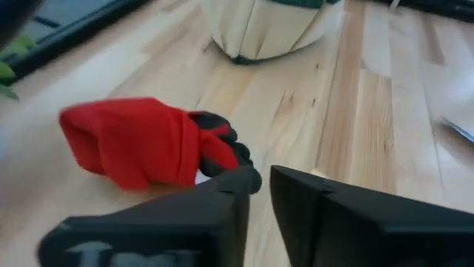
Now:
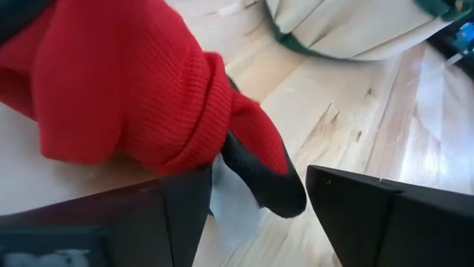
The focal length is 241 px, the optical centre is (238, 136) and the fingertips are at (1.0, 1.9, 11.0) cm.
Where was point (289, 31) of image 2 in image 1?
[237, 54]
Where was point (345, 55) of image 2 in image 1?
[284, 51]
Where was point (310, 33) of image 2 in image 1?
[251, 48]
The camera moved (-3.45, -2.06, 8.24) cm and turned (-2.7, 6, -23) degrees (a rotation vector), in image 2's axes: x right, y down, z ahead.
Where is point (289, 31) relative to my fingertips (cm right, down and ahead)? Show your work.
Match in image 1: (237, 54)
Lens distortion: small
With the camera's turn undone = (237, 54) rotated by (2.7, -6, 23) degrees = (247, 43)
Parallax in x = 247 − 289 = -42 px
Pixels from centre = 247 − 238 = 9 px
Depth = (focal length × move right − pixels from centre × move ahead) / parallax = (241 × (-3.45) − 9 × 8.24) / (-42) = (-831.45 − 74.16) / (-42) = -905.61 / (-42) = 21.6 cm
Right of the camera = (x − centre x) × depth / focal length = (289 − 238) × 21.6 / 241 = 4.6 cm
Down from the camera = (y − centre y) × depth / focal length = (31 − 136) × 21.6 / 241 = -9.4 cm
From the fingertips = (right, down, depth) − fingertips = (4.6, -9.4, 21.6) − (1.0, 1.9, 11.0) = (3.6, -11.3, 10.6) cm
Between the fingers? no
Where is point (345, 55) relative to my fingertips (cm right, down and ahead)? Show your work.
Match in image 1: (284, 51)
Lens distortion: small
With the camera's turn undone = (284, 51) rotated by (2.7, -6, 23) degrees = (291, 60)
Parallax in x = 291 − 345 = -54 px
Pixels from centre = 291 − 238 = 53 px
Depth = (focal length × move right − pixels from centre × move ahead) / parallax = (241 × (-3.45) − 53 × 8.24) / (-54) = (-831.45 − 436.72) / (-54) = -1268.17 / (-54) = 23.5 cm
Right of the camera = (x − centre x) × depth / focal length = (345 − 238) × 23.5 / 241 = 10.4 cm
Down from the camera = (y − centre y) × depth / focal length = (55 − 136) × 23.5 / 241 = -7.9 cm
From the fingertips = (right, down, depth) − fingertips = (10.4, -7.9, 23.5) − (1.0, 1.9, 11.0) = (9.4, -9.8, 12.5) cm
Between the fingers? no
